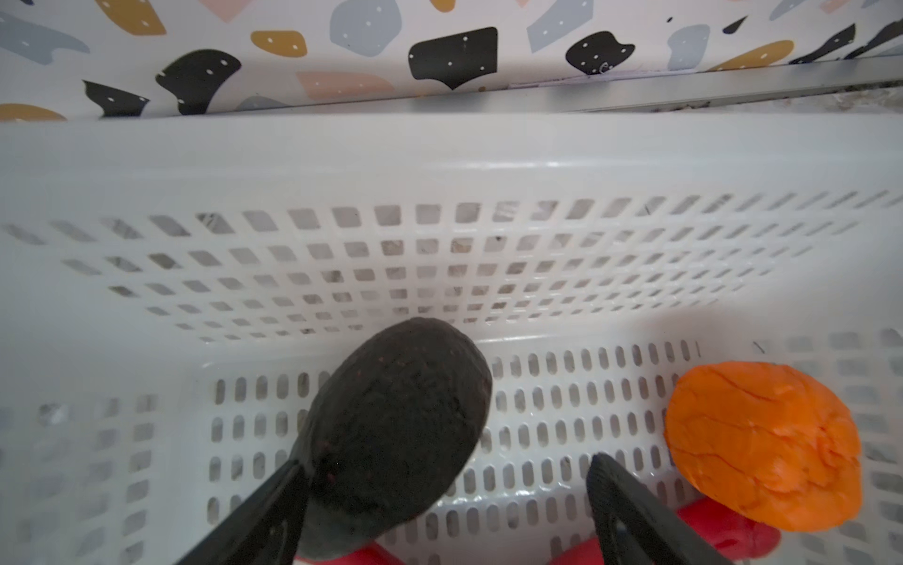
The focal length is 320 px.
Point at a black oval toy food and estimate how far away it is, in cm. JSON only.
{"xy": [400, 410], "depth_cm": 8.9}
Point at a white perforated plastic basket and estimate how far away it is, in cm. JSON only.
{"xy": [625, 248], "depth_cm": 10.6}
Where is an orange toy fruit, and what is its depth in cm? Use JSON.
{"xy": [760, 430], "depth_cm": 11.6}
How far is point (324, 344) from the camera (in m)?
0.15
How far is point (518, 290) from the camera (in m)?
0.12
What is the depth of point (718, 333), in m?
0.18
